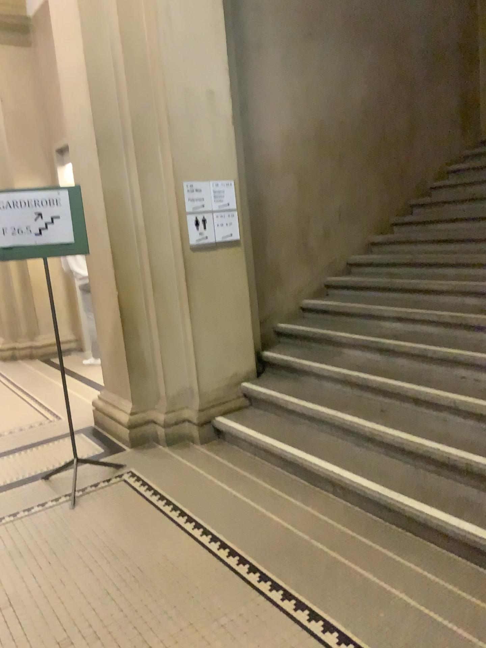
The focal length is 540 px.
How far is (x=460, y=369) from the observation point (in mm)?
3174

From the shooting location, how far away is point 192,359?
12.8 feet

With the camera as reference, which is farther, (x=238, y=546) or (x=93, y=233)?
(x=93, y=233)

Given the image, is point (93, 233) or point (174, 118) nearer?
point (174, 118)

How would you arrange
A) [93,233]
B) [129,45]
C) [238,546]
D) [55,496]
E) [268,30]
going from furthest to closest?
[268,30] → [93,233] → [129,45] → [55,496] → [238,546]

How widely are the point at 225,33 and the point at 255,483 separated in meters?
3.18

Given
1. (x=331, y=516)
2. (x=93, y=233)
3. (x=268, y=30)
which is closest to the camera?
(x=331, y=516)

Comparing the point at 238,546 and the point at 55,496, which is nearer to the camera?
the point at 238,546

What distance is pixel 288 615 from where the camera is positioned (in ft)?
6.82

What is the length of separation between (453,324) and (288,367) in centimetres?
123

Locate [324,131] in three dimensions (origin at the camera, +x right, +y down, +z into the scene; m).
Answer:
(0.72, -1.70, 4.84)

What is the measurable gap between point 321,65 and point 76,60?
224 centimetres

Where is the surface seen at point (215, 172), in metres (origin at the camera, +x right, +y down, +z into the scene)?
(-0.20, -1.05, 3.81)

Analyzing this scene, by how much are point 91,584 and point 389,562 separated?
1.31 meters

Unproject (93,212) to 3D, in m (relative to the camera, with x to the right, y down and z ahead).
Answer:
(-1.05, -0.77, 3.79)

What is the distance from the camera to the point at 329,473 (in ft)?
9.55

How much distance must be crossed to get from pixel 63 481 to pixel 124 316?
1.19 meters

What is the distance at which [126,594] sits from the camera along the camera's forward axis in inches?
90.5

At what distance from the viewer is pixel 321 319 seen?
14.8ft

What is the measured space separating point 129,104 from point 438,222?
292 cm

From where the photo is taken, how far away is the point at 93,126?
3627 millimetres

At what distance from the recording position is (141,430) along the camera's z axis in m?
3.93

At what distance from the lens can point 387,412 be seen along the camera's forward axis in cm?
319
